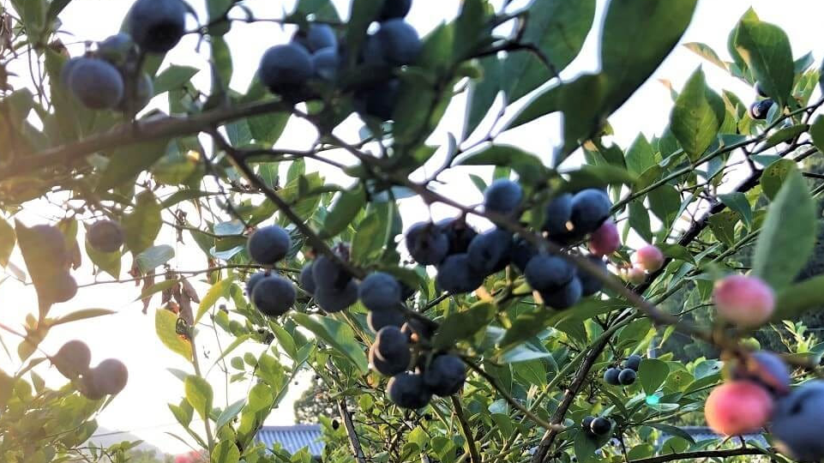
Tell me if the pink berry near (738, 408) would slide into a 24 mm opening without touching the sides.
Yep.
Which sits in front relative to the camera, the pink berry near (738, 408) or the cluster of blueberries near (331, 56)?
pink berry
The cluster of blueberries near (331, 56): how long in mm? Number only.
39
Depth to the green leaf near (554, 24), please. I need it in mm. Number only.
245
